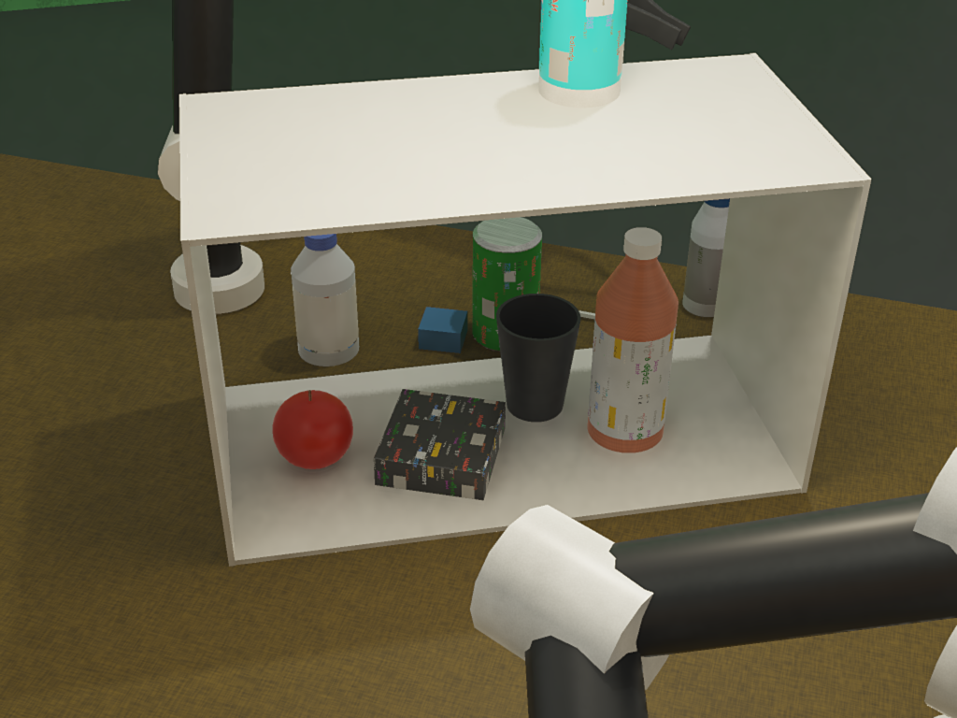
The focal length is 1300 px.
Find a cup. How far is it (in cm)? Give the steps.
Position in the image: (536, 359)
Endpoints: (518, 418), (543, 293)
Span in the image = √((543 − 518)² + (418 − 293)²) = 127 px
True span ≈ 11.6 cm
Depth = focal length × true span ÷ span in the image = 1300 × 11.6 ÷ 127 = 118.7 cm
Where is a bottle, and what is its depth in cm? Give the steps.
Position in the image: (325, 302)
Endpoints: (293, 303), (355, 298)
Span in the image = √((355 − 293)² + (303 − 298)²) = 62 px
True span ≈ 5.8 cm
Depth = focal length × true span ÷ span in the image = 1300 × 5.8 ÷ 62 = 121.6 cm
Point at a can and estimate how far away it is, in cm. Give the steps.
Position in the image: (502, 271)
Endpoints: (473, 284), (540, 285)
Span in the image = √((540 − 473)² + (285 − 284)²) = 67 px
True span ≈ 6.4 cm
Depth = focal length × true span ÷ span in the image = 1300 × 6.4 ÷ 67 = 124.2 cm
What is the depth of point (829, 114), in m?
3.209
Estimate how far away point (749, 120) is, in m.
1.017
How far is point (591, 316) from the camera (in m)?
1.321
